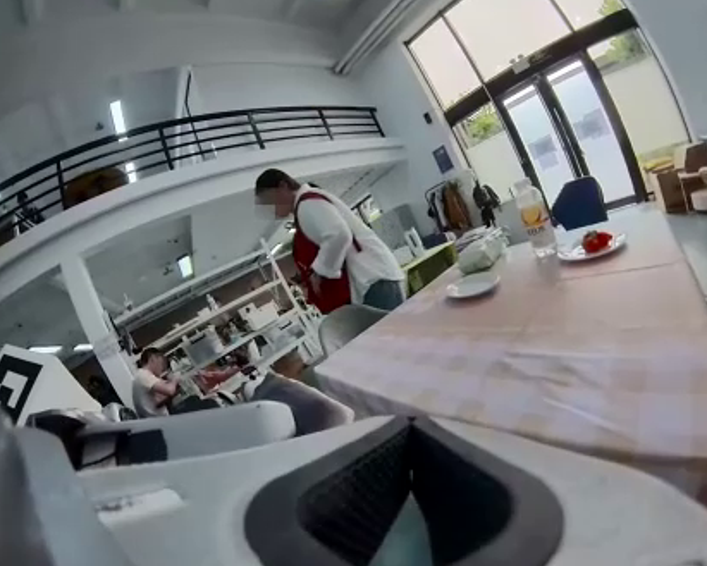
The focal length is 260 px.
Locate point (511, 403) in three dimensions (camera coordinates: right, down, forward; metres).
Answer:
(0.148, 0.119, 0.207)

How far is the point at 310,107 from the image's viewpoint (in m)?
3.959

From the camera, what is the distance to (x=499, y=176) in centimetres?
379.2

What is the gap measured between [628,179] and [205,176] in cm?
562.3

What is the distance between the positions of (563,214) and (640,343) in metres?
1.648

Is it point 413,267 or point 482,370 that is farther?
point 413,267

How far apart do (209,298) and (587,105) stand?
18.297ft

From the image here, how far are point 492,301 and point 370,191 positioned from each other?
548.0 centimetres

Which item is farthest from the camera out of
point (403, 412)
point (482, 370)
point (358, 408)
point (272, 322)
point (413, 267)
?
point (272, 322)

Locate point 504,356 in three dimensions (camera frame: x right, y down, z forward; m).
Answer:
(0.185, 0.094, 0.280)

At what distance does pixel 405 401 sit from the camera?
1.028ft

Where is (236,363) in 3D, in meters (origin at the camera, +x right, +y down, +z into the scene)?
(-1.676, 1.118, 3.590)

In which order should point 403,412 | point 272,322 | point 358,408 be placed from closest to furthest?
point 403,412 < point 358,408 < point 272,322

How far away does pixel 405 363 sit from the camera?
0.411 m

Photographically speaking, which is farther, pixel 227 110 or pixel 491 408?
pixel 227 110

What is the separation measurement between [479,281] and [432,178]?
433.7 cm

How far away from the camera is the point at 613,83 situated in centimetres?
183.9

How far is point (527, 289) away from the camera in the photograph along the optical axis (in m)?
0.412

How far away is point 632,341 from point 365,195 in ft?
19.234

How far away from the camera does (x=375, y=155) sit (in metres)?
4.312

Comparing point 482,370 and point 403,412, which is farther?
point 403,412

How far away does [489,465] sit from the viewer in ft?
0.194

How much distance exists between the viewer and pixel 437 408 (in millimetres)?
267
